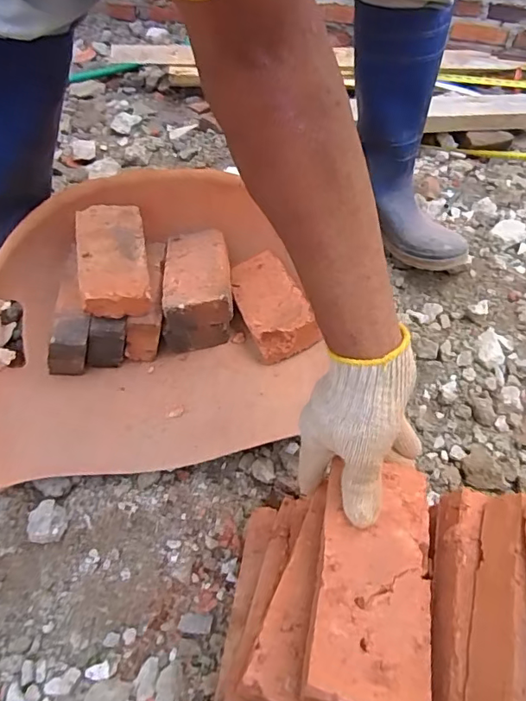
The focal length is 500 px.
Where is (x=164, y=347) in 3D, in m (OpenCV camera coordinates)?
(-0.123, -0.011, 0.662)

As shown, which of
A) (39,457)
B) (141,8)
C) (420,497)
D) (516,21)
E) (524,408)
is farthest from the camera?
(141,8)

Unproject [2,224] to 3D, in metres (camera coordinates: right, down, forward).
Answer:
(-0.324, -0.165, 0.643)

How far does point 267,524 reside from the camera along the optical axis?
0.52 meters

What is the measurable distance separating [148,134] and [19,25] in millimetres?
584

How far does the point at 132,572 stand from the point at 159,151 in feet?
2.50

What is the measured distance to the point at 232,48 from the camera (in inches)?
9.59

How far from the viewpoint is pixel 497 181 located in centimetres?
95.6

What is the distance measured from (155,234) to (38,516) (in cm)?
36.7

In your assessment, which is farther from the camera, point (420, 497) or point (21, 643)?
point (21, 643)

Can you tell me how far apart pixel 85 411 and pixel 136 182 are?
1.035 ft

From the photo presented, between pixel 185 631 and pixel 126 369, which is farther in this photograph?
pixel 126 369

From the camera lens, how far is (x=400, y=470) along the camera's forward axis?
416 millimetres

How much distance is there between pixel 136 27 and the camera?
1314 mm

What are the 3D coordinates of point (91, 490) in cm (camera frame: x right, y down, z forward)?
(-18.3, 14.6, 59.3)

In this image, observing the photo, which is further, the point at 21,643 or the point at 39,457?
the point at 39,457

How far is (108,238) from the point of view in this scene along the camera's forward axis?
63.1cm

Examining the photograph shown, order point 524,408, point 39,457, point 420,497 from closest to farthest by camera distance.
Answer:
point 420,497 < point 39,457 < point 524,408

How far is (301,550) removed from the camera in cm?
41.6

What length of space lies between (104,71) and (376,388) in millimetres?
1198

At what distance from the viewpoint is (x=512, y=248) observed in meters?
0.83

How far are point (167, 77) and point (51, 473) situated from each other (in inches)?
37.88

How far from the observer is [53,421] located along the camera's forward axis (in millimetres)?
611
